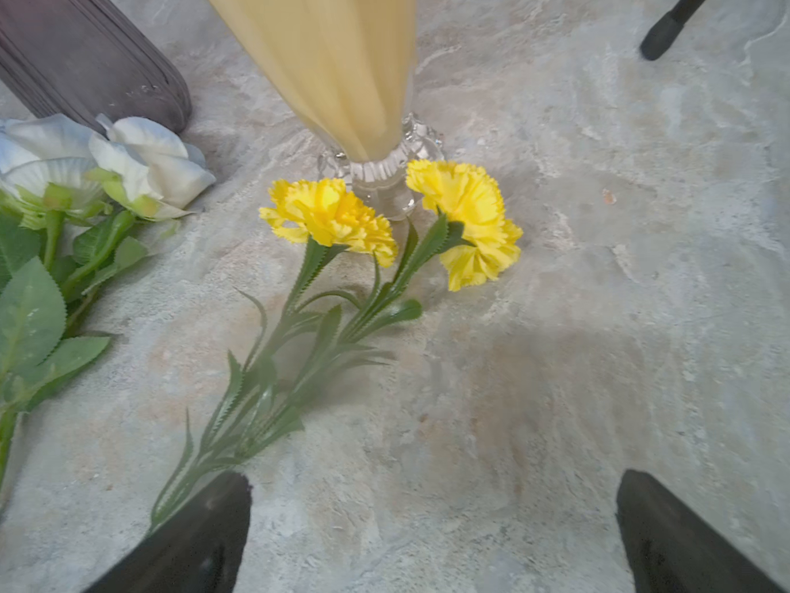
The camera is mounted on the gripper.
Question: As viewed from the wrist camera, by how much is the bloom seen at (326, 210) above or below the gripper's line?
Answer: 0.7 inches up

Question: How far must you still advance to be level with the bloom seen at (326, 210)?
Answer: 5.1 inches

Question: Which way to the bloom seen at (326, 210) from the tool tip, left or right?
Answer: left

